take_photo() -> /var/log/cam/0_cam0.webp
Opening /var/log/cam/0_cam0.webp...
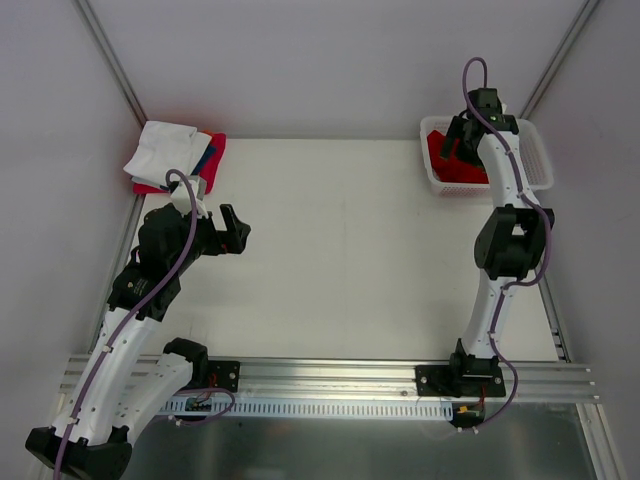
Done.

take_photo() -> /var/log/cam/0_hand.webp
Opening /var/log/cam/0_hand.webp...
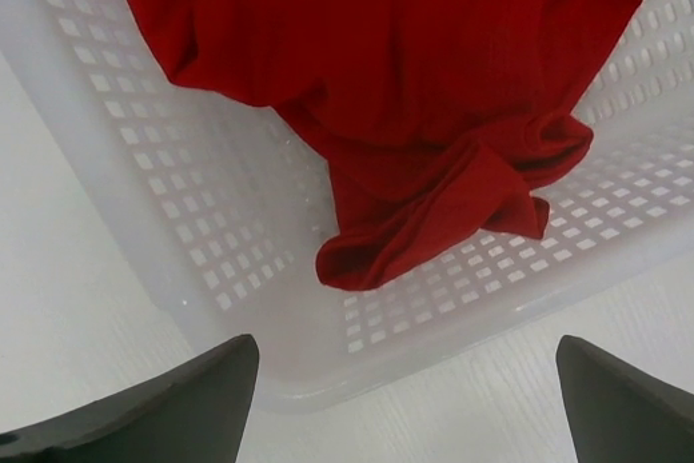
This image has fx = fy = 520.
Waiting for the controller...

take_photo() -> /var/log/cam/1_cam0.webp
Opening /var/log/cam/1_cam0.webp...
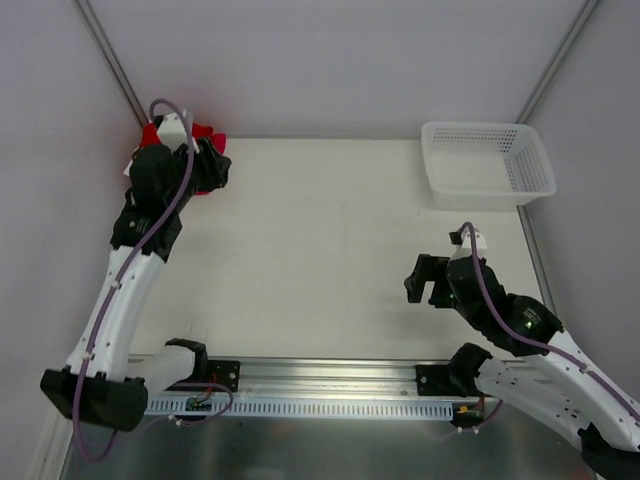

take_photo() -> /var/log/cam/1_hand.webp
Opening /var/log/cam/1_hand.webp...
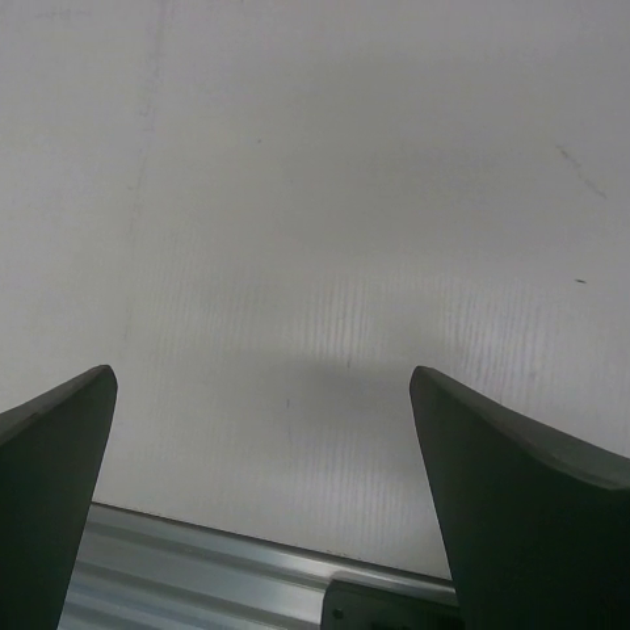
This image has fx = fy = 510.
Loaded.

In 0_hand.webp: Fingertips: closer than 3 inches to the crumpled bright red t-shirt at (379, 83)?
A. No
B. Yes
A
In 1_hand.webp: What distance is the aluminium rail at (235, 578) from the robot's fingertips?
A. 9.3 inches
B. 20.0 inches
A
